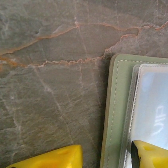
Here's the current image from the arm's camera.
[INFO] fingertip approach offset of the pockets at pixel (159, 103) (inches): 0.7
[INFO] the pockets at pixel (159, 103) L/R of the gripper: right
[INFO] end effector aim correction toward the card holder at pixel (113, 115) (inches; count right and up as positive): 0.1, 0.8
